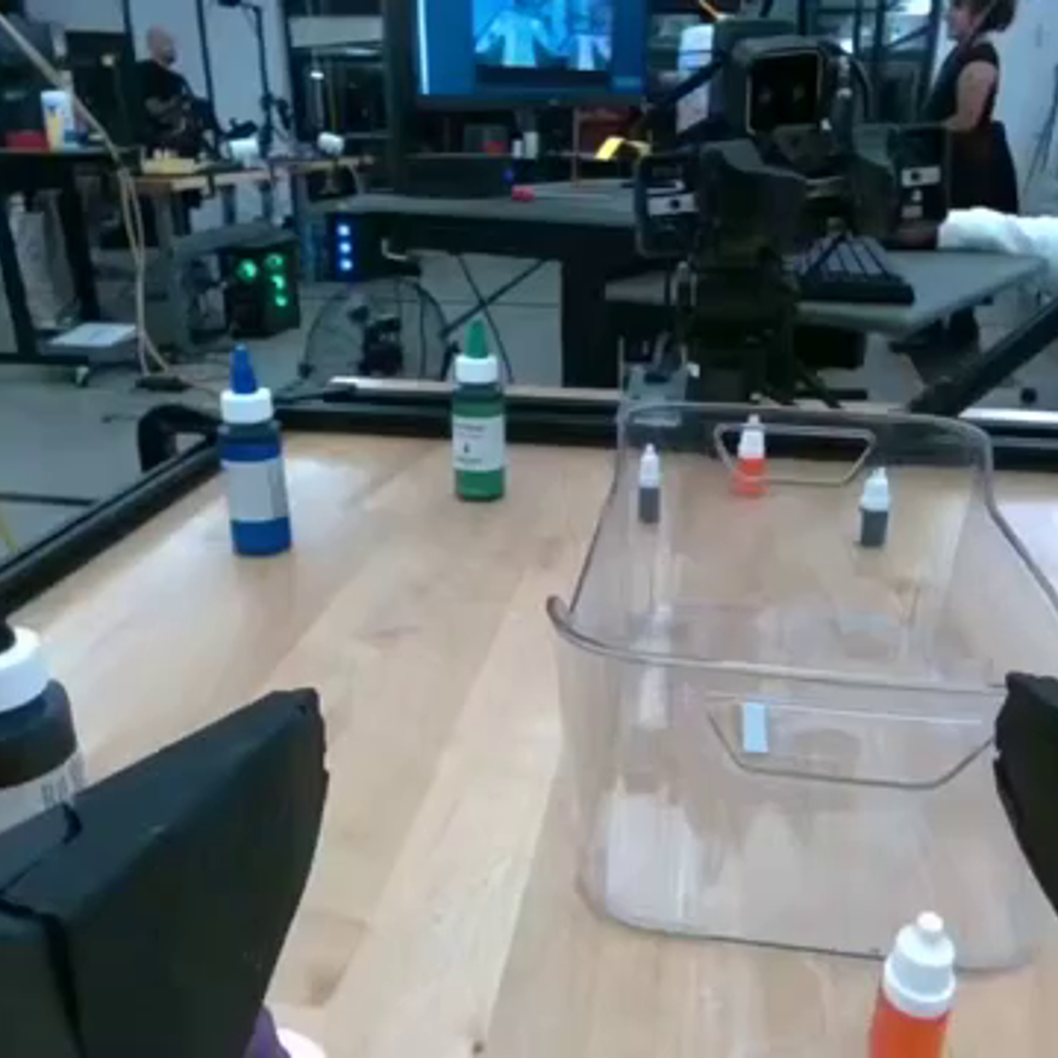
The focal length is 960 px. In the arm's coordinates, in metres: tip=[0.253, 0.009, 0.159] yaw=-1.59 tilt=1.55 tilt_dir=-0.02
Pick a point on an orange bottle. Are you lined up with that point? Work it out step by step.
Orange bottle: pixel (921, 965)
Spot straight below the gripper: below the picture
Error right in the picture ~ 0.080 m
Error up in the picture ~ 0.084 m
Picture right, in the arm's axes = (cos(yaw), sin(yaw)) = (cos(-1.59), sin(-1.59)) = (-0.019, -1.000)
Picture up, in the arm's axes = (-sin(yaw), cos(yaw)) = (1.000, -0.019)
Move = error right * picture right + error up * picture up = 0.080 * (-0.019, -1.000) + 0.084 * (1.000, -0.019) = (0.082, -0.082) m
Target = tip + move = (0.253, 0.009) + (0.082, -0.082) = (0.335, -0.073) m
Distance to move = sqrt(0.082**2 + (-0.082)**2) = 0.116 m
Lined up (within 0.02 m)? 0.116 >= 0.02, so no
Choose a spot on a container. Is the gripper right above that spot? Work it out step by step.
Container: pixel (841, 821)
Spot straight below the gripper: below the picture
Error right in the picture ~ 0.073 m
Error up in the picture ~ 0.132 m
Picture right, in the arm's axes = (cos(yaw), sin(yaw)) = (cos(-1.59), sin(-1.59)) = (-0.019, -1.000)
Picture up, in the arm's axes = (-sin(yaw), cos(yaw)) = (1.000, -0.019)
Move = error right * picture right + error up * picture up = 0.073 * (-0.019, -1.000) + 0.132 * (1.000, -0.019) = (0.131, -0.076) m
Target = tip + move = (0.253, 0.009) + (0.131, -0.076) = (0.384, -0.067) m
Distance to move = sqrt(0.131**2 + (-0.076)**2) = 0.151 m
Lined up (within 0.02 m)? 0.151 >= 0.02, so no
